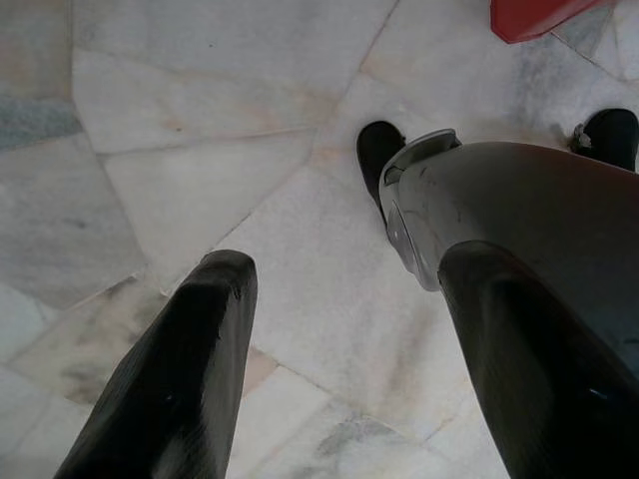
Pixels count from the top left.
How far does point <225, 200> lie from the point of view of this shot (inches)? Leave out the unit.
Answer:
24.7
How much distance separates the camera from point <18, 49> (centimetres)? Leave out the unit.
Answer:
58.9
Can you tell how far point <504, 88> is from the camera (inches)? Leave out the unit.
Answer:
22.1
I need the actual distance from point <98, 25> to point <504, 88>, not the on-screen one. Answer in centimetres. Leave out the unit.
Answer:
58.2
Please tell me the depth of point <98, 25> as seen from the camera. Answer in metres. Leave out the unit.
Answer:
0.573
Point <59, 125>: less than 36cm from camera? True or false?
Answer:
False.
